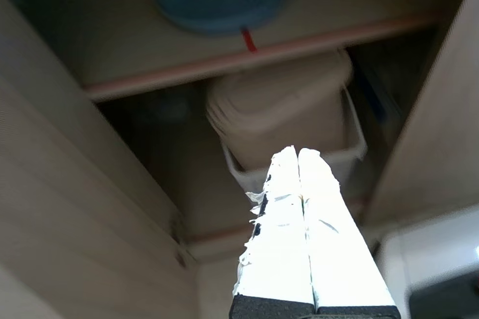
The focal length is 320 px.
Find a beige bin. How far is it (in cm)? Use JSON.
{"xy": [275, 107], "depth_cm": 48.5}
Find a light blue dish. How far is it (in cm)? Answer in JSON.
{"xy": [210, 17], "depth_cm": 41.8}
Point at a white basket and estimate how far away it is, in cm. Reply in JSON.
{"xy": [340, 159], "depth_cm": 57.7}
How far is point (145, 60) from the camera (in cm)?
41.3
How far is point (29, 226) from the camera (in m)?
0.244
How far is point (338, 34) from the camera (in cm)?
41.7
